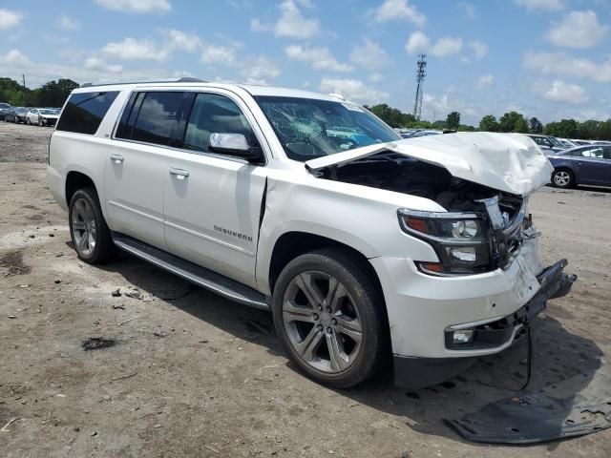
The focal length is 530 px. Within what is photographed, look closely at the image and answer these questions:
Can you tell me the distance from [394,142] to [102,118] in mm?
3400

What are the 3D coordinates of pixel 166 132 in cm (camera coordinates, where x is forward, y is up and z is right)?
(465, 84, -121)

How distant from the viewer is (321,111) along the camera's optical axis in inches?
176

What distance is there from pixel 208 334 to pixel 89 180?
255 cm

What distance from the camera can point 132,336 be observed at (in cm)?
413

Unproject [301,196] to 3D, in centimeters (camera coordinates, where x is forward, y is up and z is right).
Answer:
(345, 21, -3)

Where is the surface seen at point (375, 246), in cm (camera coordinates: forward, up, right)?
(303, -10, 40)

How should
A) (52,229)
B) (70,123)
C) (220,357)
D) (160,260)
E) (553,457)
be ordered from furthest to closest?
(52,229) > (70,123) > (160,260) > (220,357) > (553,457)

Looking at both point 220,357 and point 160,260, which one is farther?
point 160,260

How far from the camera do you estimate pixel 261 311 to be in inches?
190

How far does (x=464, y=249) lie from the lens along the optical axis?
9.70 feet

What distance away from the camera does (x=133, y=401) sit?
3.21 metres

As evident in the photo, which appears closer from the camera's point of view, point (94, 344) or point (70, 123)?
point (94, 344)

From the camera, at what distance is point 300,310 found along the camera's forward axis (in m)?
3.51

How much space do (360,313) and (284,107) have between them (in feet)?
6.14

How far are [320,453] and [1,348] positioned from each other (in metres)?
2.47

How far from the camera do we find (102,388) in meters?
3.34

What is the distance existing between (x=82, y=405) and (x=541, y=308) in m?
2.93

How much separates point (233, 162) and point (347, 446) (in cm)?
213

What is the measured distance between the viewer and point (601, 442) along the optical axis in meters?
2.97

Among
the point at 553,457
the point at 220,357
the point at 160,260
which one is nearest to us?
the point at 553,457

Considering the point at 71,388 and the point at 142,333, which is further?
the point at 142,333

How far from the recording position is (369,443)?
9.53ft
